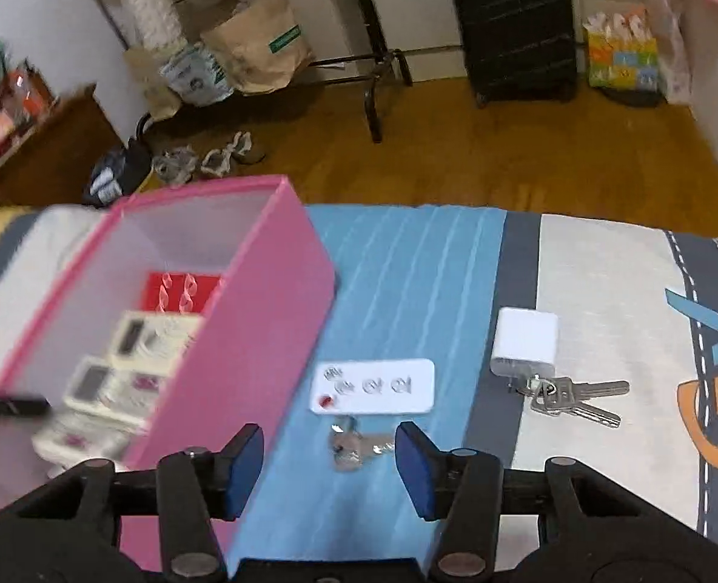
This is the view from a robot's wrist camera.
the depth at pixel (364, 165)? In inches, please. 47.1 inches
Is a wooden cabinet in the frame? yes
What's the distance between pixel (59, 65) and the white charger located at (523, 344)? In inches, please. 63.9 inches
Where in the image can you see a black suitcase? (515, 16)
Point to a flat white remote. (373, 386)
